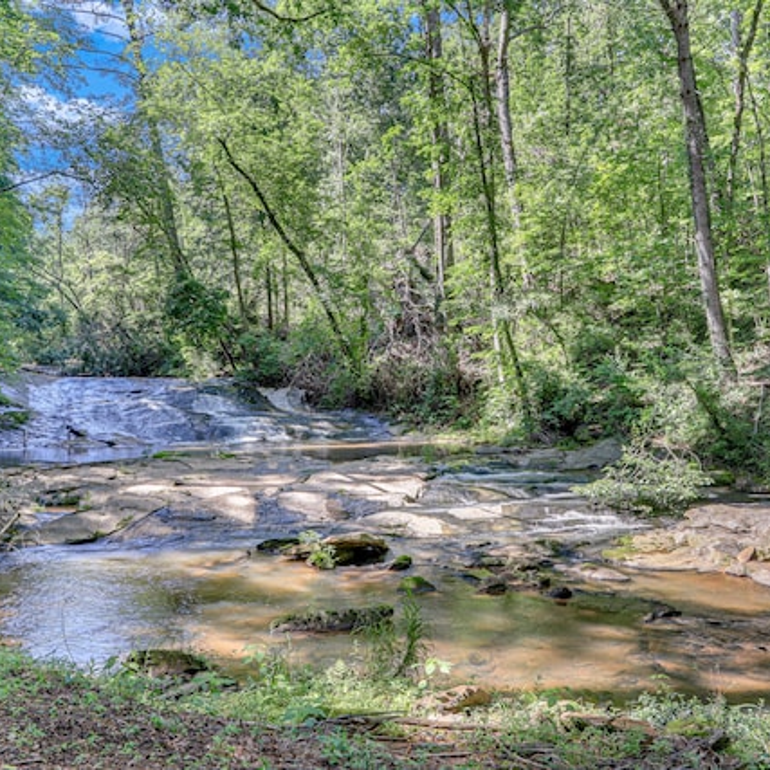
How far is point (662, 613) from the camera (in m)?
5.973
